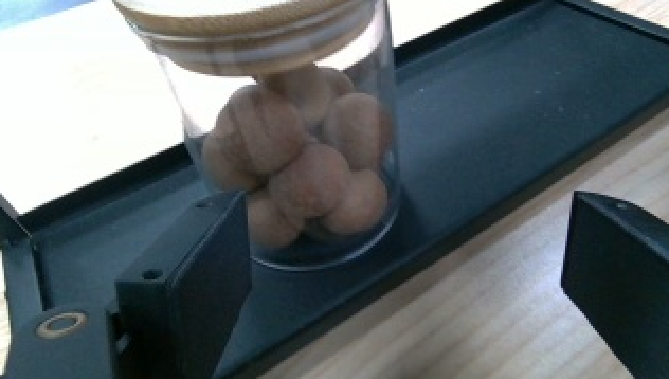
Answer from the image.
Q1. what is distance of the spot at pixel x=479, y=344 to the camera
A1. 16.1 cm

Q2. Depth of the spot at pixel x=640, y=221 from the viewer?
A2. 8.6 cm

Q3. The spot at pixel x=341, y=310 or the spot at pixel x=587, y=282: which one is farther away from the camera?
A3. The spot at pixel x=341, y=310

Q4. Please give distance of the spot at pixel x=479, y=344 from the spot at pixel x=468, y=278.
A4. 2.8 cm

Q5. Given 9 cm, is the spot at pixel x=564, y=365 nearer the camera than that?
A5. Nope

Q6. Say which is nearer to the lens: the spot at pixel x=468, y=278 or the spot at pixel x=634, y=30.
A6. The spot at pixel x=468, y=278

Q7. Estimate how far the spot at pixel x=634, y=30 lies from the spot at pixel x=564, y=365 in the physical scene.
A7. 22.2 cm

